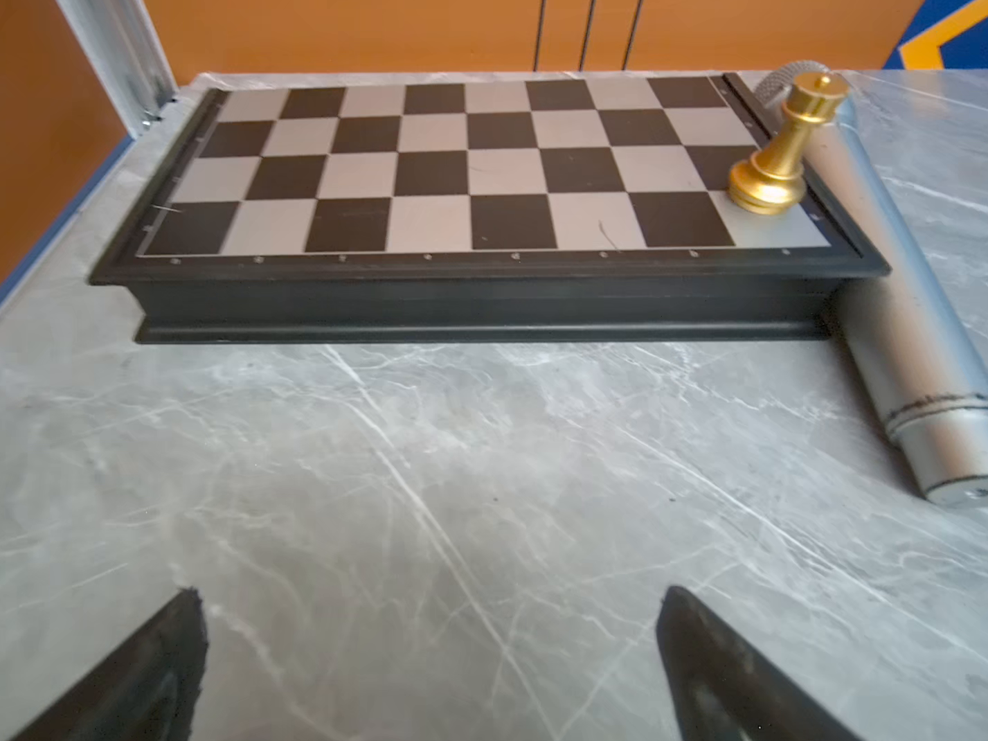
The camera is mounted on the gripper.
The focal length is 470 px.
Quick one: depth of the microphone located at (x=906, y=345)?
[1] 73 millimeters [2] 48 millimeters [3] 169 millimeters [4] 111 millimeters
[3]
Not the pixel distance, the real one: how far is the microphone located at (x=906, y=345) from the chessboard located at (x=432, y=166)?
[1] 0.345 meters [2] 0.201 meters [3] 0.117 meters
[2]
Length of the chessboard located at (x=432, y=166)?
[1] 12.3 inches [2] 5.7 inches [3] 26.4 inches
[1]
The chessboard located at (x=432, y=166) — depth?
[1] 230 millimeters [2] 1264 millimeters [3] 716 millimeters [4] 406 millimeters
[1]
